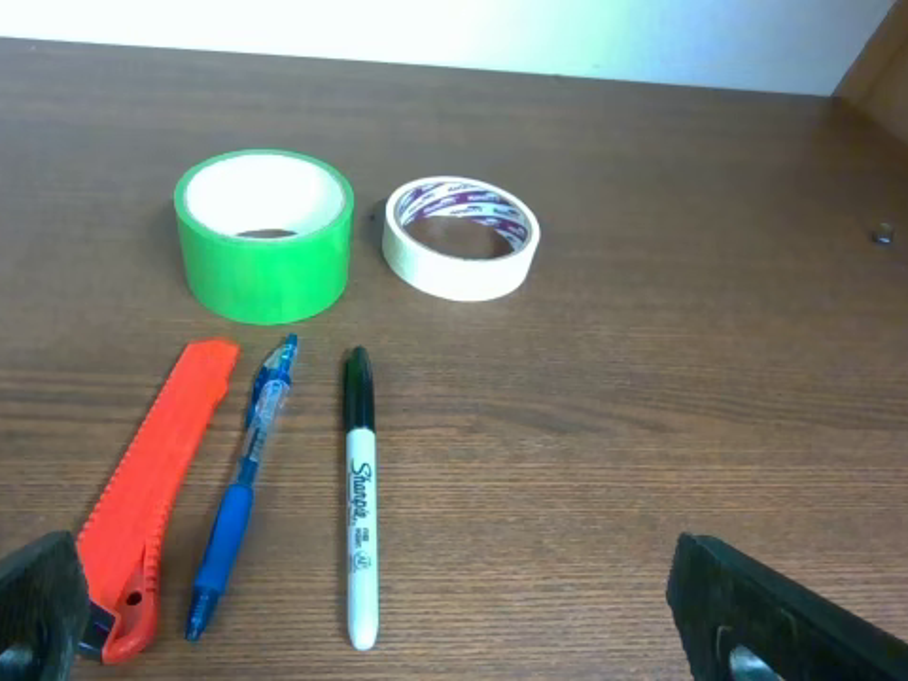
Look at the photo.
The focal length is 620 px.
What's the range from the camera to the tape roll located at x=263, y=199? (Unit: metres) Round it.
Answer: 0.36 m
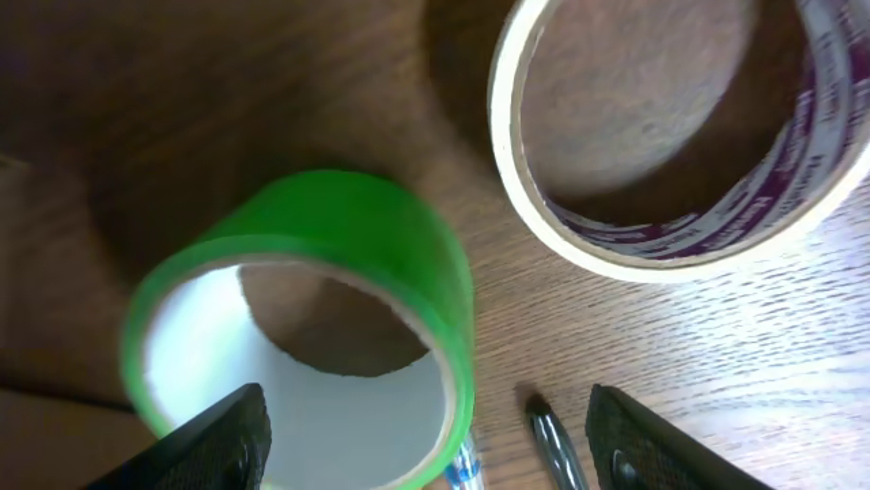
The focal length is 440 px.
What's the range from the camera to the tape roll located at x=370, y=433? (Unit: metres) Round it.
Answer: 0.14 m
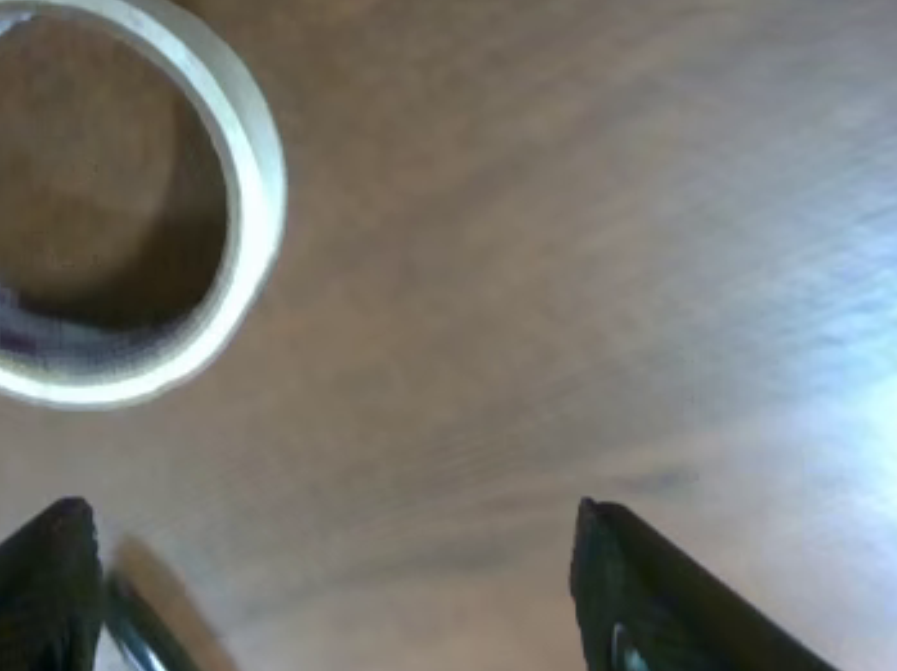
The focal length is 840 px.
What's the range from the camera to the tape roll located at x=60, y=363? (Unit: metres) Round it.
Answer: 0.19 m
